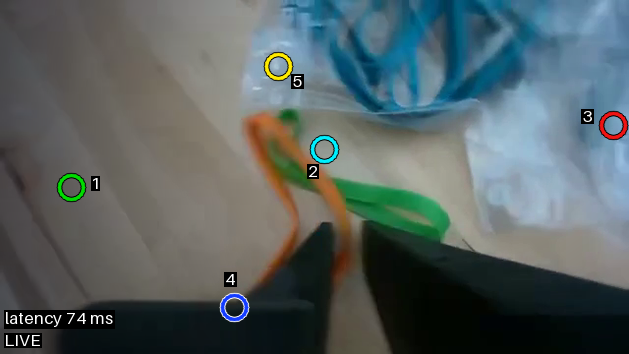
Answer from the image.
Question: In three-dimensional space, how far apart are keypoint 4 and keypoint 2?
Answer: About 0.081 meters.

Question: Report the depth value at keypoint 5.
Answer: Estimated at 0.116 meters.

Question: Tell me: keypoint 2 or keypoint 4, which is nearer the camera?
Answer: Keypoint 4 is closest.

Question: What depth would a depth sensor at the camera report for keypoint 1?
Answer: Maybe 0.111 meters.

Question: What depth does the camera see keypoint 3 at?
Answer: The depth is 0.097 meters.

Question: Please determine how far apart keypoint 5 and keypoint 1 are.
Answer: About 0.085 meters apart.

